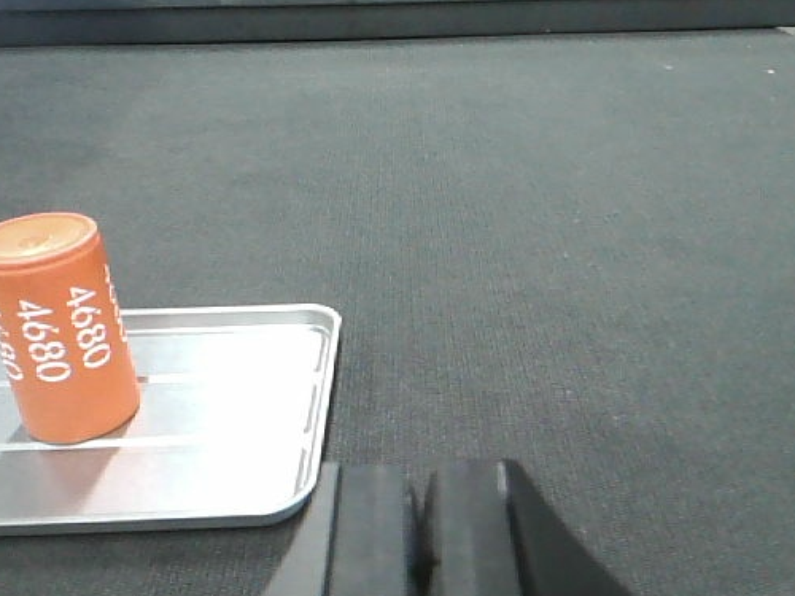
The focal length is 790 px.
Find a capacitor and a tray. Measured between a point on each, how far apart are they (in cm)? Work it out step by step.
Capacitor: at (53, 329), depth ≈ 28.7 cm
Tray: at (220, 441), depth ≈ 31.2 cm
Gap in the image plane ≈ 7.0 cm
Depth gap = 31.2 - 28.7 = 2.5 cm
Straight-line distance = √(gap in the image plane² + depth gap²) = √(7.0² + 2.5²) = 7.4 cm
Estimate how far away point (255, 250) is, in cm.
46.7
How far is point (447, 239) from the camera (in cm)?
47.2
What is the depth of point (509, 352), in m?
0.365
